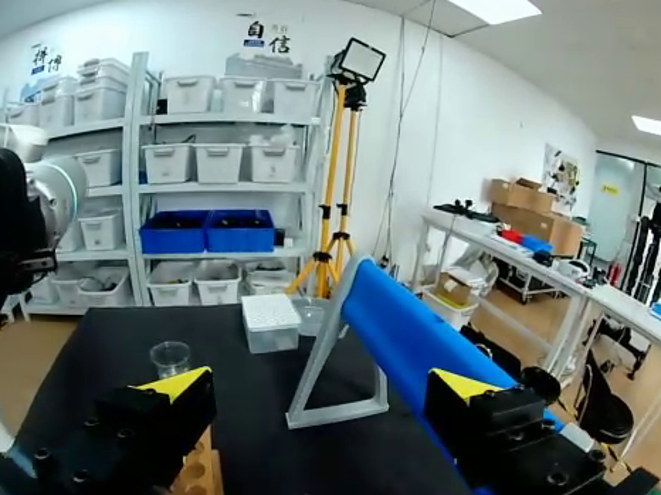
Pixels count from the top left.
Between the spot at (487, 122) and the spot at (204, 356), the one that lies farther from the camera is the spot at (487, 122).
Seen from the camera, the spot at (263, 473) lies at a depth of 30 cm.
The distance from the camera to the spot at (373, 159) is 248 cm.
The straight-line distance between the spot at (204, 356) and the spot at (263, 473) is 28 cm.
The estimated depth of the spot at (543, 236) from the camera is 239 cm.
Of the spot at (145, 48) and the spot at (387, 138), the one with the larger depth is the spot at (387, 138).
distance from the spot at (145, 48) to the spot at (373, 159) is roughly 214 cm
